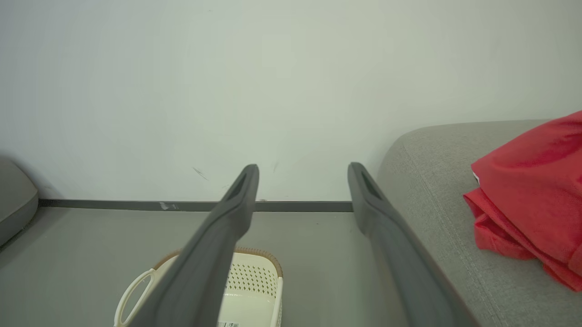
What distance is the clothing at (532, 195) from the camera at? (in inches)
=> 7.2
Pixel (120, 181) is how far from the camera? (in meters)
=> 0.794
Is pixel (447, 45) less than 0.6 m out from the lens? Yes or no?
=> Yes
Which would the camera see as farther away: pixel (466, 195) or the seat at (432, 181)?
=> seat at (432, 181)
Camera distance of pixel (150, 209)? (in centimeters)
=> 85.6
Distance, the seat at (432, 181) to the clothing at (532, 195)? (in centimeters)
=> 14.7
